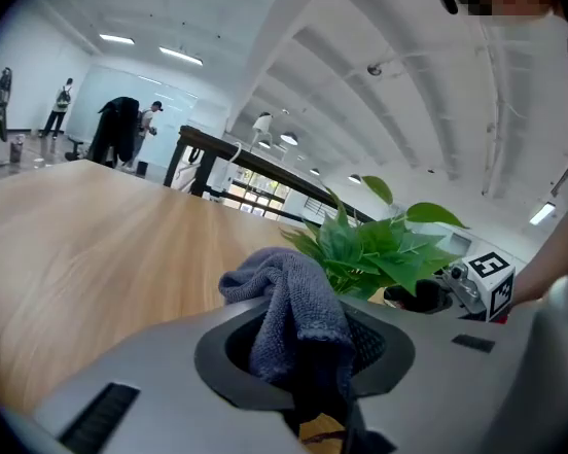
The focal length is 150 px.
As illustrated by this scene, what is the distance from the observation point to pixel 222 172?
75.6cm

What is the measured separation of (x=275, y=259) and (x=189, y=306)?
0.16 meters

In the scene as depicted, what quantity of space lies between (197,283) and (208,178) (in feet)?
2.08

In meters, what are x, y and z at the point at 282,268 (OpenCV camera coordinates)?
(-0.001, 0.027, 0.100)

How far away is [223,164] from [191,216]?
0.42 metres

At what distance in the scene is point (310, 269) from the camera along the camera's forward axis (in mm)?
97

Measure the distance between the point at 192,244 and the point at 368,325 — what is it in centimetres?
34.3

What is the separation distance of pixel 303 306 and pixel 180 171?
0.92 m

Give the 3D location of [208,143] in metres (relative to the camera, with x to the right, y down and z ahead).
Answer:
(-0.350, -0.373, 0.626)

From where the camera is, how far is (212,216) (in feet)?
1.65

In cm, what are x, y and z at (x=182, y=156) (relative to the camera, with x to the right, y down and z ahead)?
(-49.6, -33.1, 65.2)

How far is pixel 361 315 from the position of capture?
72mm

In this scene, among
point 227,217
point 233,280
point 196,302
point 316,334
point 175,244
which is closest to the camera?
point 316,334

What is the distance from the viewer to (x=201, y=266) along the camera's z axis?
0.26 m

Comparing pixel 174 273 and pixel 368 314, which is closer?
pixel 368 314

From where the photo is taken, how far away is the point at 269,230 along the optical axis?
62.0cm

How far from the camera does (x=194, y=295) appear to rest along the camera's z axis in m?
0.20

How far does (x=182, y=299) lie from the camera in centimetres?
18.4

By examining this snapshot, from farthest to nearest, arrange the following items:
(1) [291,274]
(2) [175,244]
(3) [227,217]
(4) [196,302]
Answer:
(3) [227,217] → (2) [175,244] → (4) [196,302] → (1) [291,274]

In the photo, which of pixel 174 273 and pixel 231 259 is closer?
pixel 174 273

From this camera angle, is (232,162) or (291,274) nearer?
(291,274)

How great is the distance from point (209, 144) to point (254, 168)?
0.24 m

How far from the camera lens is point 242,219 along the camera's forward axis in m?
0.60
